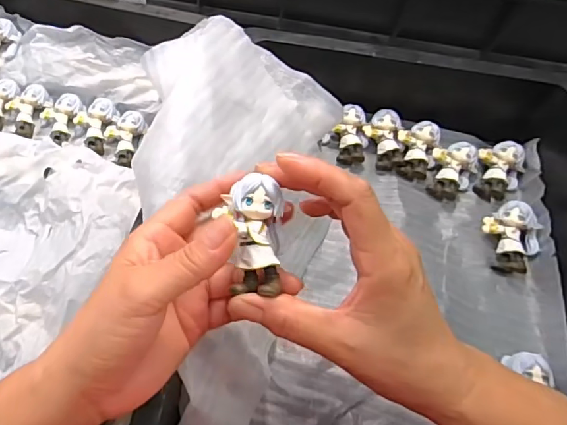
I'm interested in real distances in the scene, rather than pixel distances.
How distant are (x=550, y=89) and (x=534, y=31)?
0.359ft

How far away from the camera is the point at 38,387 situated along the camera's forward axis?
21.0 centimetres

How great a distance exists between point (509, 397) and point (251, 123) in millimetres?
228

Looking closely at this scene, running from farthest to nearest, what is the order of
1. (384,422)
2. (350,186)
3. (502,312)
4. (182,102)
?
(502,312)
(384,422)
(182,102)
(350,186)

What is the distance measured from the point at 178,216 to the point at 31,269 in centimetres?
16.0

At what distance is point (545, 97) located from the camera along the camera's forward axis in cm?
46.1

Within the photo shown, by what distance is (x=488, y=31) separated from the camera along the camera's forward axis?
53.3 cm

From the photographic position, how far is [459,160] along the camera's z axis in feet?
1.57

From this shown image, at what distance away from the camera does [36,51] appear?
1.460 ft

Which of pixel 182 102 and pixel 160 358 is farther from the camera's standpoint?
pixel 182 102

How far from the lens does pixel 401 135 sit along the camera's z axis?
48.7 centimetres

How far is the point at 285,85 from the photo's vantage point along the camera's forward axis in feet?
1.35

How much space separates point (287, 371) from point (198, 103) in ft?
0.71

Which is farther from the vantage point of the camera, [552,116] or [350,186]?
[552,116]

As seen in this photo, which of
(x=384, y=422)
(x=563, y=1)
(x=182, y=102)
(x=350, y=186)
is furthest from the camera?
(x=563, y=1)

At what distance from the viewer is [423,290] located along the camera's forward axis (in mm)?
257

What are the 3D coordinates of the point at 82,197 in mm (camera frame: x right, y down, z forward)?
(-167, -13, 372)

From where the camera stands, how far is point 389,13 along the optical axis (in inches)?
20.42

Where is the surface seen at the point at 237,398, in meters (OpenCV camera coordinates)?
(-0.032, 0.116, 0.319)

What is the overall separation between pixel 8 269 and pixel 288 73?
28.6 centimetres

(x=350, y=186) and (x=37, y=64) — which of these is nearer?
(x=350, y=186)

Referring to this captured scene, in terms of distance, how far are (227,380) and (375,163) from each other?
0.27 meters

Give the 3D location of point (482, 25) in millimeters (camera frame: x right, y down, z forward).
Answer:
(209, -204, 528)
